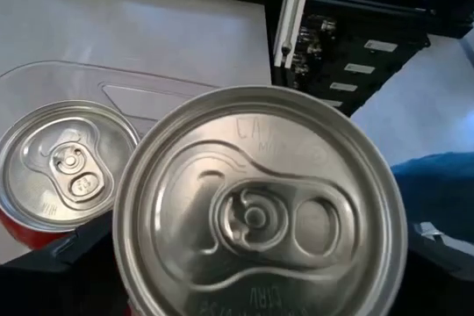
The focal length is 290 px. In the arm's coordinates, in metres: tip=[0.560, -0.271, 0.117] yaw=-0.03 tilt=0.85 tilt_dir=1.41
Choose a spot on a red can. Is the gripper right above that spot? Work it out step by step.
Red can: pixel (65, 149)
Spot straight below the gripper: (225, 210)
Gap right in the picture ≈ -0.057 m
Gap up in the picture ≈ 0.011 m
Picture right, in the arm's axes = (cos(yaw), sin(yaw)) = (cos(-0.03), sin(-0.03)) = (1.000, -0.030)
Picture up, in the arm's axes = (-sin(yaw), cos(yaw)) = (0.030, 1.000)
Move = gap right · picture right + gap up · picture up = -0.057 · (1.000, -0.030) + 0.011 · (0.030, 1.000) = (-0.057, 0.013) m
Target = tip + move = (0.560, -0.271) + (-0.057, 0.013) = (0.503, -0.258) m
Distance to move = √((-0.057)² + 0.013²) = 0.058 m
Lined up (within 0.02 m)? 0.058 ≥ 0.02, so no
